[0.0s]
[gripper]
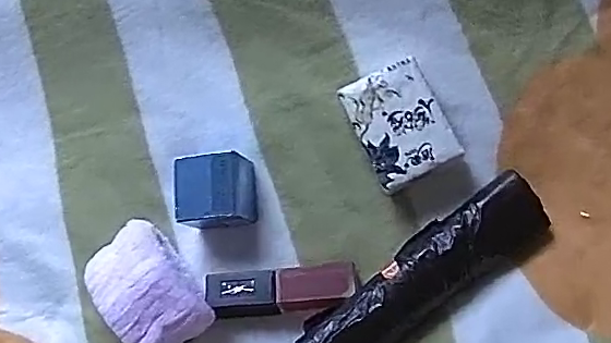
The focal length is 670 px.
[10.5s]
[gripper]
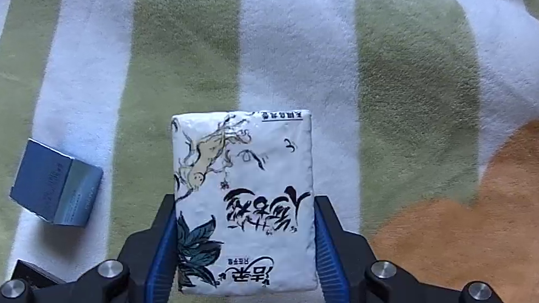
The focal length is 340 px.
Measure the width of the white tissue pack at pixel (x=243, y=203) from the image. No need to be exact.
4 centimetres
